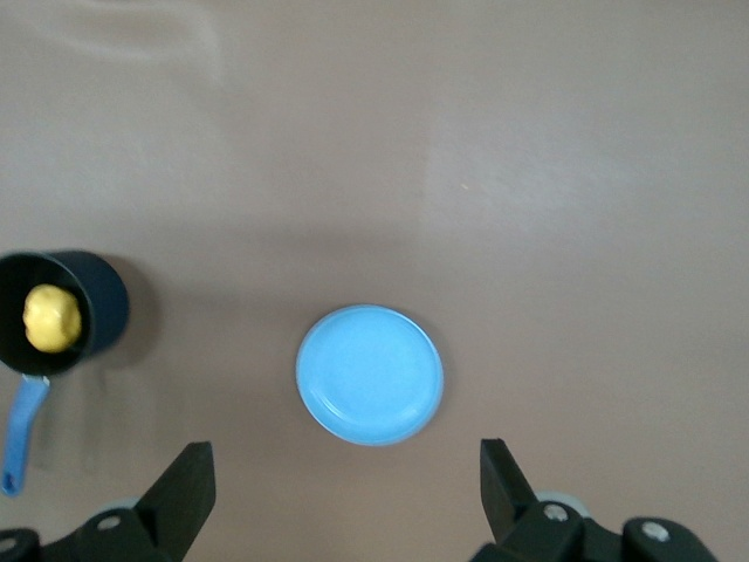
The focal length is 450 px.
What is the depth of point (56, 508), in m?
0.73
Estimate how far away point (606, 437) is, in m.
0.62
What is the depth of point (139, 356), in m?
0.68
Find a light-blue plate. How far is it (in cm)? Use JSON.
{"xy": [368, 363], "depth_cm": 63.1}
